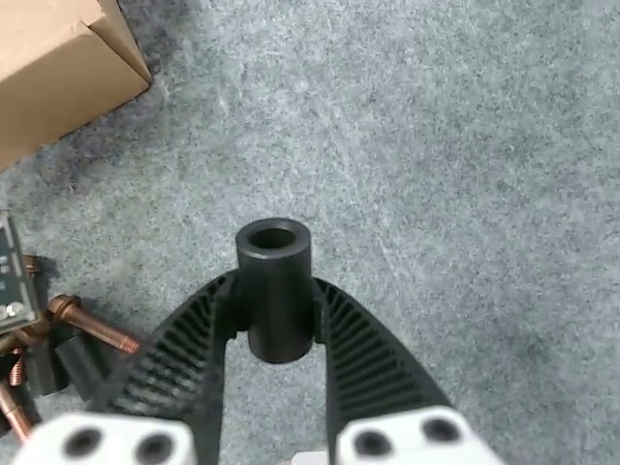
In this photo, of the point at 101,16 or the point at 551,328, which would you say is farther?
the point at 551,328

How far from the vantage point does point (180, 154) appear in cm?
24.5

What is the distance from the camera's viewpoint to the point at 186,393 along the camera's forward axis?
87 millimetres

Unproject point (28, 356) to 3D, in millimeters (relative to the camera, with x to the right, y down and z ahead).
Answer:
(-148, 69, 237)

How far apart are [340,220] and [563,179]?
11.6 cm

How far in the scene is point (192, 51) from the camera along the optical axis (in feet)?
0.81

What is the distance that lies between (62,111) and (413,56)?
18.6 cm

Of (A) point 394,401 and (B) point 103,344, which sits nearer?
(A) point 394,401

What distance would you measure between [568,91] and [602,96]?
0.056 ft

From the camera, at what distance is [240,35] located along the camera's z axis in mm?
245

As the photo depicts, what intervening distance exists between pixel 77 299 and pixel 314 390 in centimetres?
13.9

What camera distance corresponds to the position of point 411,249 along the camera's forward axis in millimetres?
234

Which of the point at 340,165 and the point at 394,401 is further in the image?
the point at 340,165

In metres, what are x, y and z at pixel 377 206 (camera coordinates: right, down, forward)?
(0.039, -0.011, 0.235)

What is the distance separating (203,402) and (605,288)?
226 millimetres

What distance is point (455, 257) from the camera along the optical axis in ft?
0.76

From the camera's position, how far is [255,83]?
0.799ft

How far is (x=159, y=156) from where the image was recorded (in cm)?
24.6

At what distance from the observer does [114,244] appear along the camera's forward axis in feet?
0.81

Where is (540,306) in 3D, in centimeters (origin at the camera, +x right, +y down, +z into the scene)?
(12.3, 4.1, 22.9)

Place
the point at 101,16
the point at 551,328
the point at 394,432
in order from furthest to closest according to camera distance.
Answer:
the point at 551,328
the point at 101,16
the point at 394,432

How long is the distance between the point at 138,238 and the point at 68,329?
2.41 inches

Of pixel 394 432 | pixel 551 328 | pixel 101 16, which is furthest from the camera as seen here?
pixel 551 328
